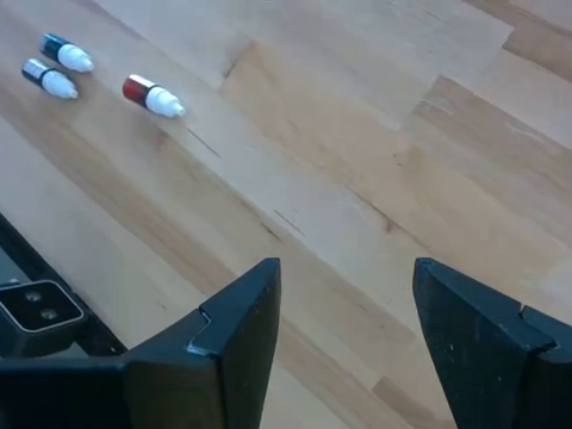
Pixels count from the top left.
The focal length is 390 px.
Tell me which of point 483,287 and point 533,17 sits nearer to the lens.
Answer: point 483,287
